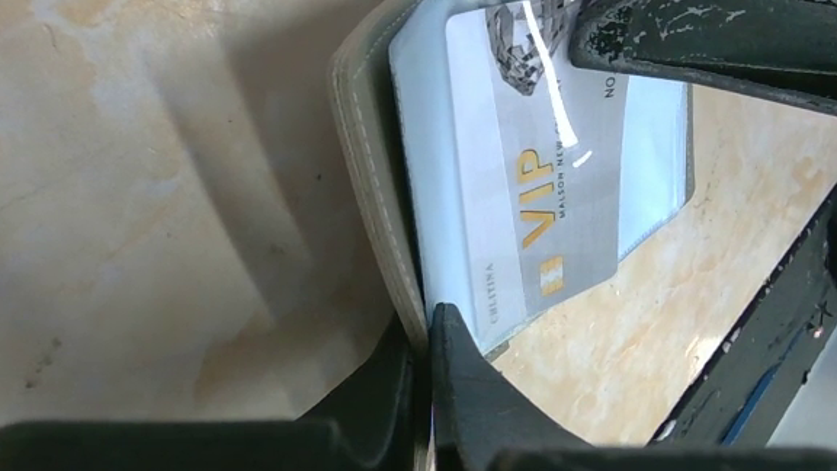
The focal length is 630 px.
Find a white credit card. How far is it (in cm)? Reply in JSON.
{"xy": [535, 106], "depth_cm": 15.4}
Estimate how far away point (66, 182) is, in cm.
9.8
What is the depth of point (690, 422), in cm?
30.6
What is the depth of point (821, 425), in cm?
48.6
